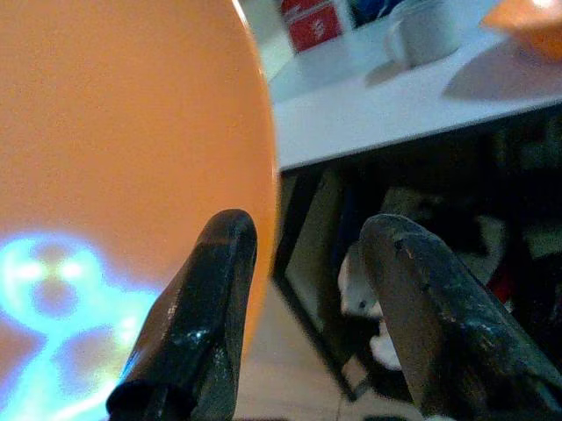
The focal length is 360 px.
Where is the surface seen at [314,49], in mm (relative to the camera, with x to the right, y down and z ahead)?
(88, -411, 930)

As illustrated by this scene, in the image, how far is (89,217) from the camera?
0.451 feet

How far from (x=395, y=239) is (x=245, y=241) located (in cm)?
3.5

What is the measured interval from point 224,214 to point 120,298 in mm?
69

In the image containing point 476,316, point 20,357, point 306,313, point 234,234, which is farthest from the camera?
point 306,313

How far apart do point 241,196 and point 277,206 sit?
0.01 m

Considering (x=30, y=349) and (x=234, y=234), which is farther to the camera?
(x=30, y=349)

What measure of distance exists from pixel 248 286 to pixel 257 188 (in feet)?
0.14

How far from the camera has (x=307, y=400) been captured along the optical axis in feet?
2.90

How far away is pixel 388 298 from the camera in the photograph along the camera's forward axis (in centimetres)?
8.6

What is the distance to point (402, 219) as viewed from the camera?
0.09 m

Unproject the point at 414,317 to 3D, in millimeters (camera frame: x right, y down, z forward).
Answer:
(26, 22, 70)

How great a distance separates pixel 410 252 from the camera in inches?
2.91

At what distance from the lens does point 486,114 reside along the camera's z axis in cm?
33.2

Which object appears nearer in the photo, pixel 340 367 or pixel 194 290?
pixel 194 290

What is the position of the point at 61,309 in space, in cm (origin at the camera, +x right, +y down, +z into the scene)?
(-8.1, 3.8, 13.0)

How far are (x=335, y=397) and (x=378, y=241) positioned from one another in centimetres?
91.6

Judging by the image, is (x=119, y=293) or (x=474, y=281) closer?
(x=474, y=281)

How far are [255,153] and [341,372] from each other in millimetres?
776

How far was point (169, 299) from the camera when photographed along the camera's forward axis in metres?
0.06

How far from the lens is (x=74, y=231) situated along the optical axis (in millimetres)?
137

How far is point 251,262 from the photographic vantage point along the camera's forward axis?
0.09 meters

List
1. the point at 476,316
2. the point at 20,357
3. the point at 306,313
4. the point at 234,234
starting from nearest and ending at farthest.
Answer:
the point at 476,316
the point at 234,234
the point at 20,357
the point at 306,313
